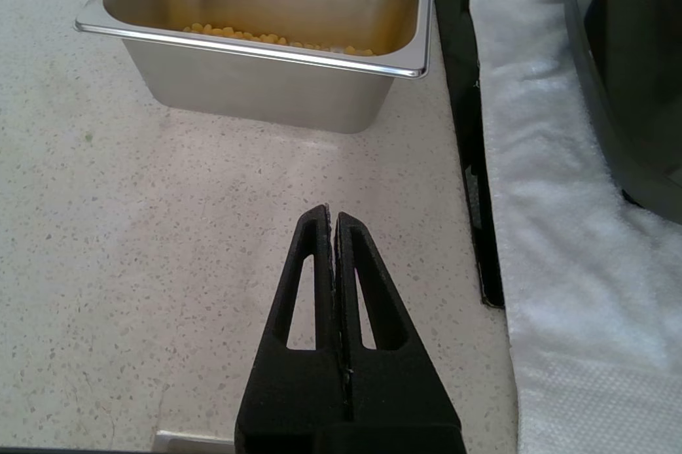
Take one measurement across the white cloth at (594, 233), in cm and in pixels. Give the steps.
Physical size ~ 12.4 cm
Edges: (497, 244), (676, 224)
Size in the image = sqrt((676 - 497)**2 + (244 - 224)**2) = 180 px
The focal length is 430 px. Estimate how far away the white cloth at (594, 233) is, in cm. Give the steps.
Depth = focal length * physical size / size in the image = 430 * 12.4 / 180 = 29.6 cm
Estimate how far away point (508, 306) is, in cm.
26.5
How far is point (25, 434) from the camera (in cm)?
23.9
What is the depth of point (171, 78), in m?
0.302
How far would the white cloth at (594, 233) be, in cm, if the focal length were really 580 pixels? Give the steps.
Depth = focal length * physical size / size in the image = 580 * 12.4 / 180 = 40.0 cm
